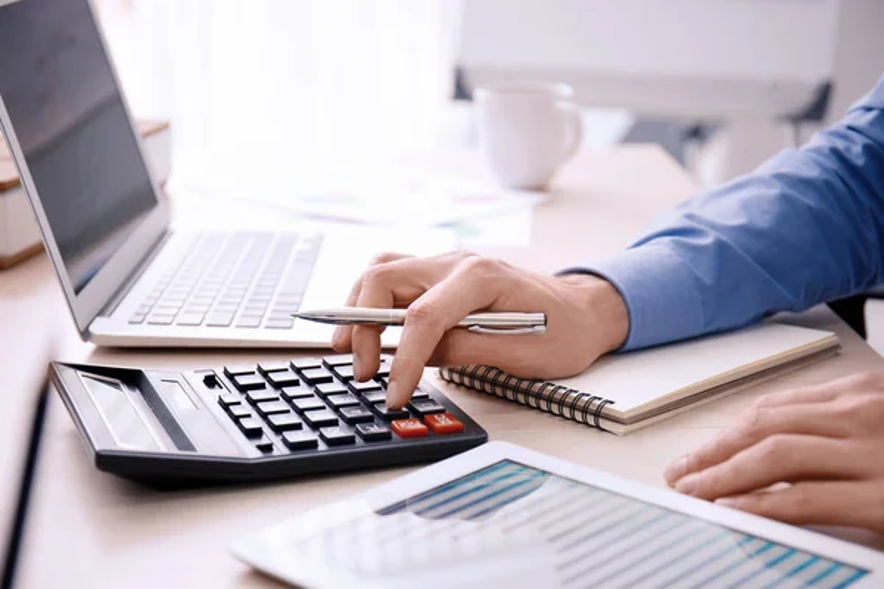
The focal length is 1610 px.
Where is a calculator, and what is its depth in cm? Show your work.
Location: (254, 420)
Edges: (71, 414), (486, 435)
Size in the image = √((486 − 71)² + (435 − 414)²) = 416 px
Real size ≈ 19.1 cm
Depth = focal length × real size ÷ size in the image = 1610 × 19.1 ÷ 416 = 73.9 cm
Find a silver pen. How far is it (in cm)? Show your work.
Location: (398, 318)
Edges: (295, 315), (545, 324)
Size in the image = √((545 − 295)² + (324 − 315)²) = 250 px
Real size ≈ 12.7 cm
Depth = focal length × real size ÷ size in the image = 1610 × 12.7 ÷ 250 = 81.8 cm
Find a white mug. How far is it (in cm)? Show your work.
Location: (528, 131)
Edges: (523, 83), (531, 189)
Size in the image = √((531 − 523)² + (189 − 83)²) = 106 px
Real size ≈ 8.8 cm
Depth = focal length × real size ÷ size in the image = 1610 × 8.8 ÷ 106 = 133.7 cm
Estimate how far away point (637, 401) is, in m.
0.79
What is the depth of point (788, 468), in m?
0.69
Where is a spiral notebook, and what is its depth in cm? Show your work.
Location: (660, 376)
Edges: (445, 379), (840, 346)
Size in the image = √((840 − 445)² + (379 − 346)²) = 396 px
Real size ≈ 20.3 cm
Depth = focal length × real size ÷ size in the image = 1610 × 20.3 ÷ 396 = 82.5 cm
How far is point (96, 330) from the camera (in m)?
0.87
